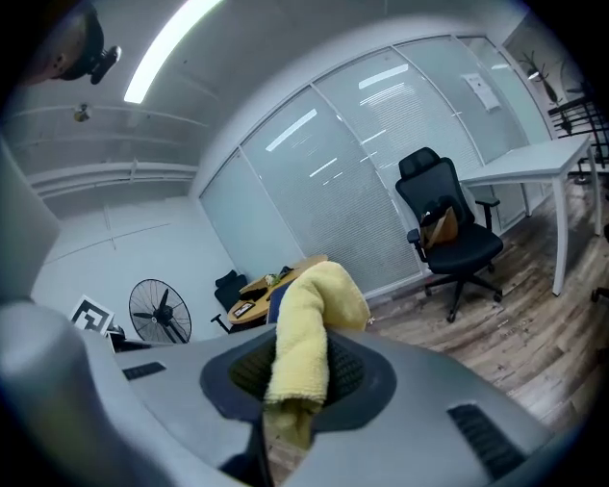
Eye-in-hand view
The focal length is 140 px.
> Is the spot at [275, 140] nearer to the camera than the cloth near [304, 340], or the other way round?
the cloth near [304, 340]
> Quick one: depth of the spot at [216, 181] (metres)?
1.753 metres
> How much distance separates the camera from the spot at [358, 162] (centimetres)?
119.1 centimetres
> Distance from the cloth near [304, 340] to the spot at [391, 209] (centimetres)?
141.8 centimetres
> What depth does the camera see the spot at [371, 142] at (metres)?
1.108 metres
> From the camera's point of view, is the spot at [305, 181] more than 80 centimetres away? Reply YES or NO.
YES
